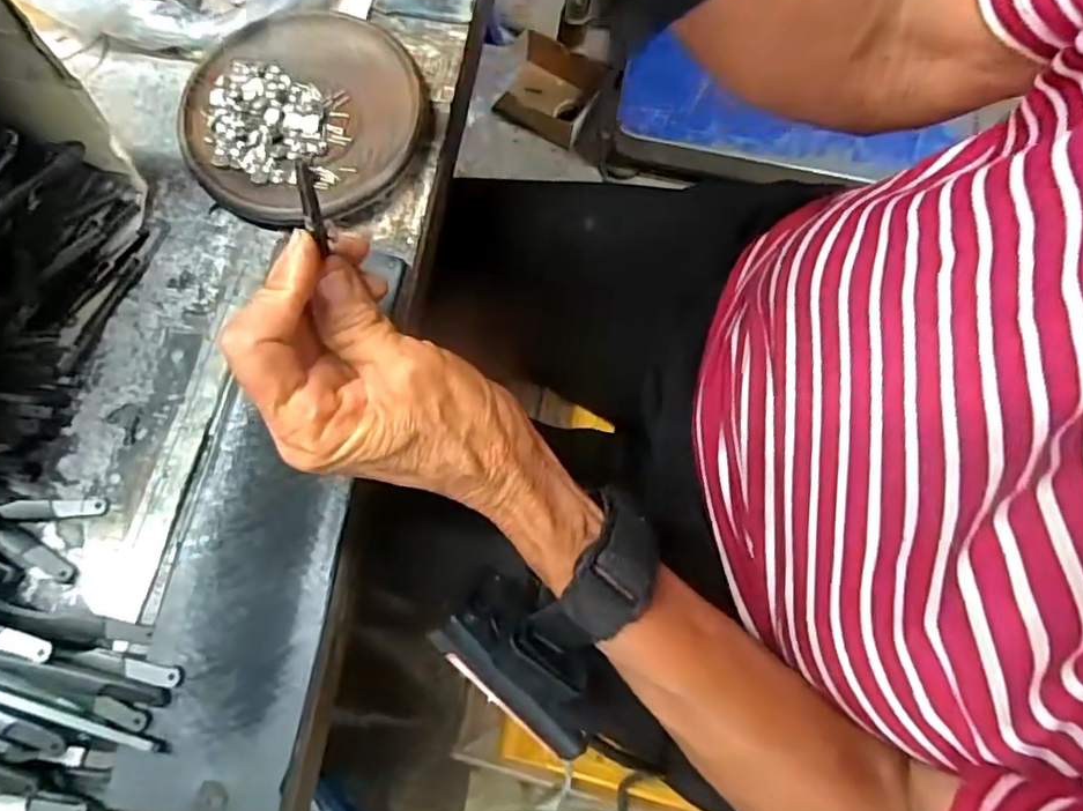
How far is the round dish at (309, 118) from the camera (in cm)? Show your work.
Edges: (178, 121), (431, 121)
True size ≈ 12.1 cm
Size in pixels = 431 − 178 = 253 px
Focal length ≈ 670 px
Distance = focal length × true size ÷ size in pixels = 670 × 12.1 ÷ 253 = 32.0 cm
